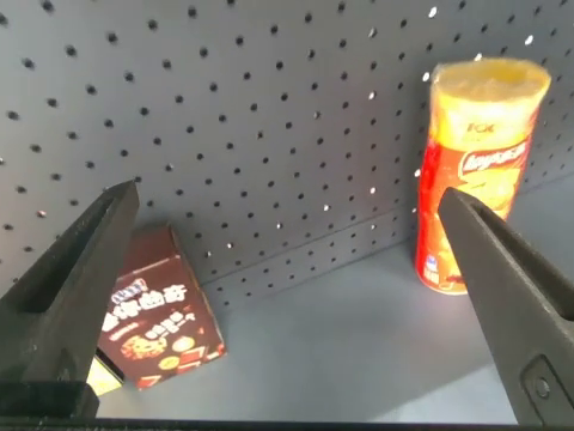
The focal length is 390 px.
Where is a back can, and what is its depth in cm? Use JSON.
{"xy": [472, 180], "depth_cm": 29.8}
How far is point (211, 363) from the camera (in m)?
0.382
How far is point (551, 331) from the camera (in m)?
0.079
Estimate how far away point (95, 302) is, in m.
0.097
